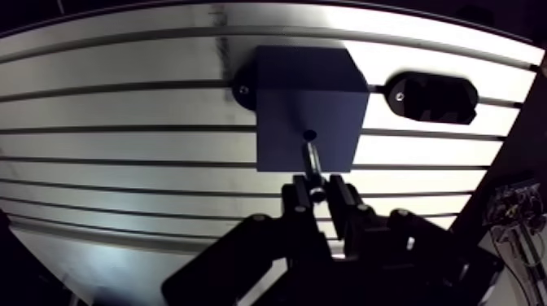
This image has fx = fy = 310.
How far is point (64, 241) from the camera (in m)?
0.47
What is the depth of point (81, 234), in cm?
46.0
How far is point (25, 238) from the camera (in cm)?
47.7
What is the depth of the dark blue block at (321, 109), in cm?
20.8
